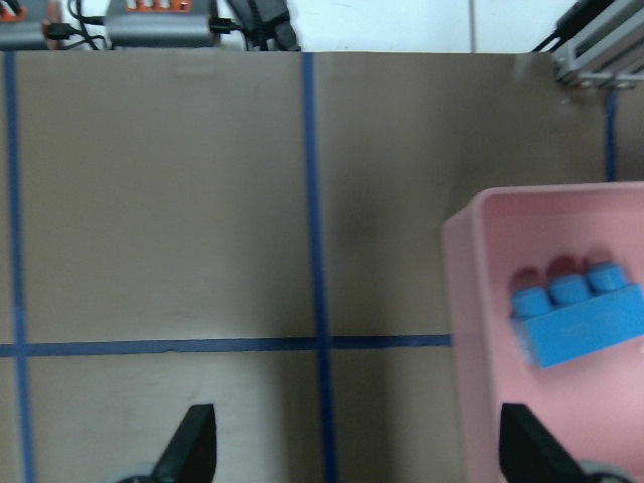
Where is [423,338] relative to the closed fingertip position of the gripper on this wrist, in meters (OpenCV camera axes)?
(0.067, 0.020, 0.218)

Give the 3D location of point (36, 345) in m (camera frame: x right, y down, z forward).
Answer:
(-0.229, 0.081, 0.371)

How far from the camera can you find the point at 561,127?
38.5cm

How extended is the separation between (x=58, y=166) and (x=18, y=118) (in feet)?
0.168

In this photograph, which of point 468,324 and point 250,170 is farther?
point 250,170

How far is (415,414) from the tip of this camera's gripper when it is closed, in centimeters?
23.9

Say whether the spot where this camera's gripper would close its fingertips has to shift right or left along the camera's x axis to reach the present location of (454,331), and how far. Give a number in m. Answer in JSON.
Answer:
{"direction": "right", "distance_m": 0.089}

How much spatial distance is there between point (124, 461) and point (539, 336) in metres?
0.335

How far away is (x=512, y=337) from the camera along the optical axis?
37.5 cm

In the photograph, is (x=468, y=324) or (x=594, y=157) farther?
(x=594, y=157)

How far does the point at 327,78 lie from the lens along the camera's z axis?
381 millimetres

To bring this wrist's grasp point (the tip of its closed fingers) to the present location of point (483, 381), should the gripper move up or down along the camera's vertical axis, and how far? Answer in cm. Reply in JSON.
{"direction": "down", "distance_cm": 3.3}

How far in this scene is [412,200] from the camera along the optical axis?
1.250ft

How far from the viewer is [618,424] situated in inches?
14.88

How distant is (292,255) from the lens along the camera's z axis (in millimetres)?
378

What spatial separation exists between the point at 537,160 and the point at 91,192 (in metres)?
0.364

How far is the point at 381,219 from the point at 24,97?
30.5cm

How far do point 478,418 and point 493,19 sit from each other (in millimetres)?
363

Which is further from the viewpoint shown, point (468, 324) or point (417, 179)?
point (417, 179)

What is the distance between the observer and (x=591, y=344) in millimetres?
342

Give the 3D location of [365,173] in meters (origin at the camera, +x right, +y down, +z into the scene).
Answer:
(0.034, -0.057, 0.381)

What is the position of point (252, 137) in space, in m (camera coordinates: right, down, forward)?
(-0.059, -0.086, 0.379)

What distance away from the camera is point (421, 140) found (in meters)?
0.382

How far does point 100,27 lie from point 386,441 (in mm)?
436

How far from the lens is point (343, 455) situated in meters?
0.375
